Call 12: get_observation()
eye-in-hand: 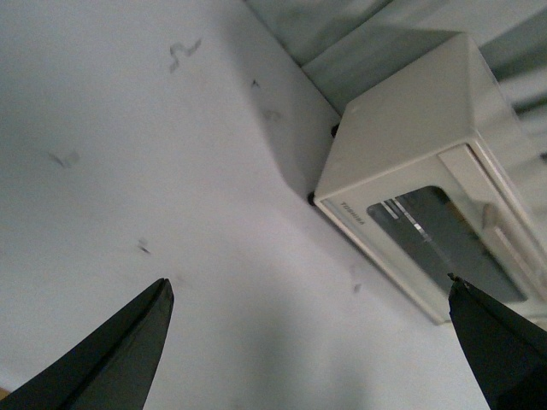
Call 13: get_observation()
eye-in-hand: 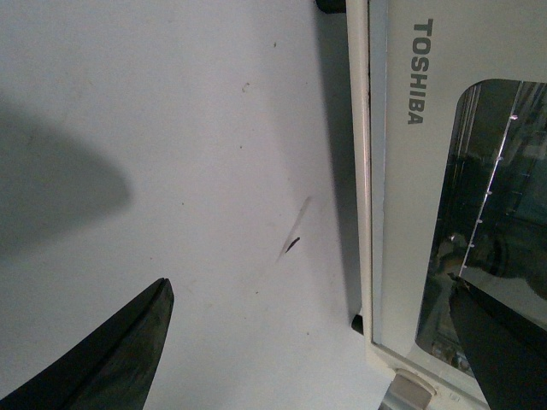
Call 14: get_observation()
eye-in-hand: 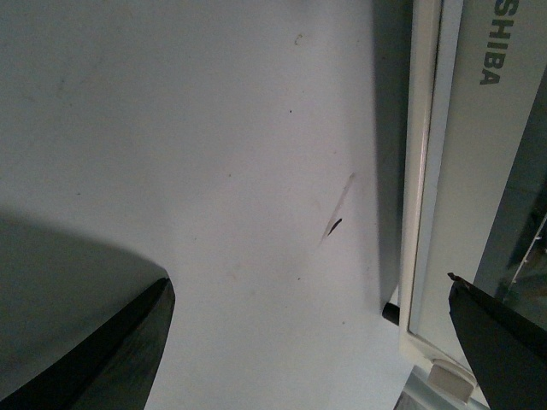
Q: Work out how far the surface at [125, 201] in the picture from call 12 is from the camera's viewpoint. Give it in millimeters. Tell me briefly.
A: 274 mm, roughly.
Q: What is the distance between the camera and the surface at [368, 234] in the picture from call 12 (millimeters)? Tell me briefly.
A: 405 mm or so.
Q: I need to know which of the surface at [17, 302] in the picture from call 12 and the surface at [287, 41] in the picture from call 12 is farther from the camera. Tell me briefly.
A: My answer is the surface at [287, 41] in the picture from call 12.
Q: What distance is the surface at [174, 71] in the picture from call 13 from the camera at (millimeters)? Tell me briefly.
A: Around 104 mm.
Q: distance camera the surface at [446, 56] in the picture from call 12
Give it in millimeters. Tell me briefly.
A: I'd estimate 392 mm.
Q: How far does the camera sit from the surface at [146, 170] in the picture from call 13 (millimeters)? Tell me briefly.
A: Depth: 106 mm.
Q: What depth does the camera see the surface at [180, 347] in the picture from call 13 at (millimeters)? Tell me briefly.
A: The camera is 144 mm from the surface at [180, 347] in the picture from call 13.
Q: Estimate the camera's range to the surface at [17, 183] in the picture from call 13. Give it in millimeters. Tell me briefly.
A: The surface at [17, 183] in the picture from call 13 sits about 80 mm away.
